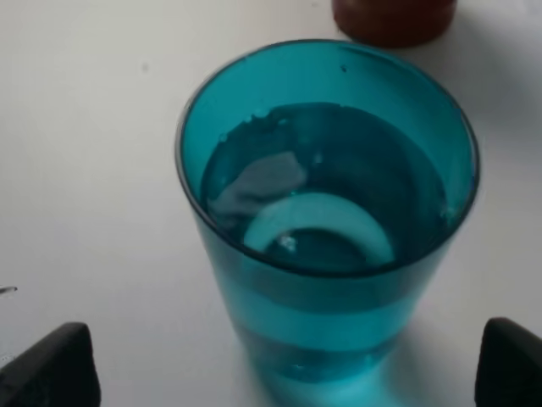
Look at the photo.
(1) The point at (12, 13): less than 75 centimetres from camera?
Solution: Yes.
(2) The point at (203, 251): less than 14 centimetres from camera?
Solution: No.
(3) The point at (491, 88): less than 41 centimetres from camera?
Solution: Yes.
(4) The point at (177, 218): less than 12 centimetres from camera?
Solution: No.
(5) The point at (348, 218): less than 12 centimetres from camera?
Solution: No.
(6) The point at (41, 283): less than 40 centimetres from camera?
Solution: Yes.
